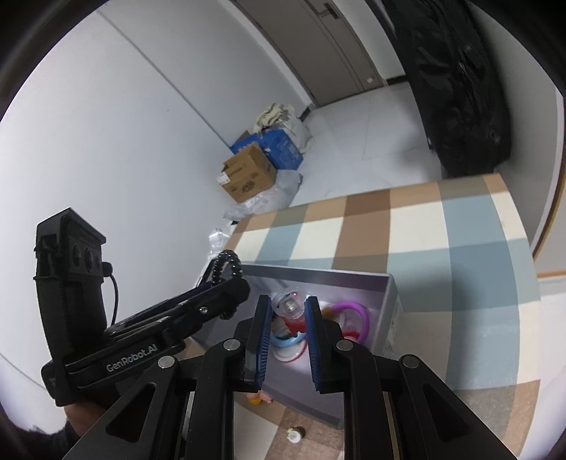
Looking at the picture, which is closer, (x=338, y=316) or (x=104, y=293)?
(x=338, y=316)

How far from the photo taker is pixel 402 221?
215 mm

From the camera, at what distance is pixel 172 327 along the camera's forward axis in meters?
0.093

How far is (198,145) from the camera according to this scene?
1111 mm

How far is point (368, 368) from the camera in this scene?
61 mm

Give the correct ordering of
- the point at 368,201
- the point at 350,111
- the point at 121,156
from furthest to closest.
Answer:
1. the point at 350,111
2. the point at 121,156
3. the point at 368,201

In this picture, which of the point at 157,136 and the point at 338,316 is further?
the point at 157,136

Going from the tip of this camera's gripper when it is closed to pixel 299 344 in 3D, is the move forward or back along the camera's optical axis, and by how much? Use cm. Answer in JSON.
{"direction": "forward", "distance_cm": 6.4}

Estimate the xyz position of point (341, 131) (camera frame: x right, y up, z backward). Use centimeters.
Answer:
(39.0, 85.5, -144.3)

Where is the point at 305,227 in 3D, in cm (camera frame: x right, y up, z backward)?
(2.3, 2.6, -30.5)

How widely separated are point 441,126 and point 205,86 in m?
1.478

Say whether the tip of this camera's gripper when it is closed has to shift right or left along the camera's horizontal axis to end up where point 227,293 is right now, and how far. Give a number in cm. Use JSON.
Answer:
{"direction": "left", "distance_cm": 4.3}

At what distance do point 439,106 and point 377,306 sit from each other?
13.73 inches

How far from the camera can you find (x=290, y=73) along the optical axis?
6.022 ft

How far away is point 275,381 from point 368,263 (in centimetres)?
15.0

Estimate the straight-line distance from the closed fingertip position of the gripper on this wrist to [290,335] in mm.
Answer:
71

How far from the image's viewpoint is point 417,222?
7.97 inches

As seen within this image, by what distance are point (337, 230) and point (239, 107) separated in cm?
156.2

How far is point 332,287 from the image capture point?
0.176 metres

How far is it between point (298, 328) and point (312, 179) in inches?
47.23

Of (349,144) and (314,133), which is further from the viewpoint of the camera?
(314,133)

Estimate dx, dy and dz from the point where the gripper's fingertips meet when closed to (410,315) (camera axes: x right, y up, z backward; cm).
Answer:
(10.0, -2.1, -2.6)

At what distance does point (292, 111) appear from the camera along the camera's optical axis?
1.380 metres

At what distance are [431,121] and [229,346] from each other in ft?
1.509

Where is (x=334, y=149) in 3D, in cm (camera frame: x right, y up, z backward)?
(29.6, 63.9, -132.5)

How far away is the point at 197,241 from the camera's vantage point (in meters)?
1.105

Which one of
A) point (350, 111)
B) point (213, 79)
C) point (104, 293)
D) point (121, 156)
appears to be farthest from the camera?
point (350, 111)
